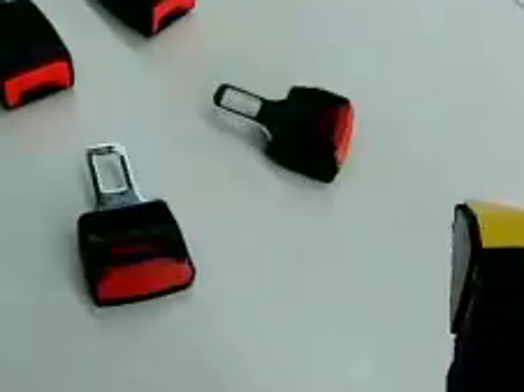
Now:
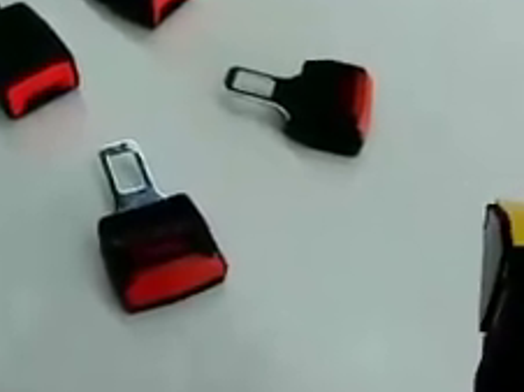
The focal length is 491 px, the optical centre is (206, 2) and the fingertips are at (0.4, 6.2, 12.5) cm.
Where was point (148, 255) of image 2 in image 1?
[122, 253]
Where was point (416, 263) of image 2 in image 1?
[380, 289]
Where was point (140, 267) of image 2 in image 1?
[113, 265]
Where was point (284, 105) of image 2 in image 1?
[267, 126]
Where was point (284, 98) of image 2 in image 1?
[268, 119]
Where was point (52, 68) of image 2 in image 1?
[49, 65]
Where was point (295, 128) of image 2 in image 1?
[276, 150]
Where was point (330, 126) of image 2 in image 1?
[309, 151]
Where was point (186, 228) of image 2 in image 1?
[161, 232]
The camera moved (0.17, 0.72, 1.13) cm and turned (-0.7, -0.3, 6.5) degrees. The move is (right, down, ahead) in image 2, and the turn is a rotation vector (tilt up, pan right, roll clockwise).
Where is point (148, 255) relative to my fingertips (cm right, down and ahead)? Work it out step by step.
Same point in image 1: (122, 253)
Lens distortion: too large to triangulate
Depth: about 20.0 cm
Right of the camera: about -2.6 cm
Down from the camera: about 11.5 cm
From the fingertips = (right, down, depth) - fingertips = (-2.6, 11.5, 20.0) - (0.4, 6.2, 12.5) = (-3.0, 5.3, 7.5) cm
Between the fingers? no
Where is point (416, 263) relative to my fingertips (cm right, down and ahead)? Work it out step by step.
Same point in image 1: (380, 289)
Lens distortion: too large to triangulate
Depth: about 21.9 cm
Right of the camera: about 11.3 cm
Down from the camera: about 14.0 cm
From the fingertips = (right, down, depth) - fingertips = (11.3, 14.0, 21.9) - (0.4, 6.2, 12.5) = (10.9, 7.8, 9.4) cm
Between the fingers? no
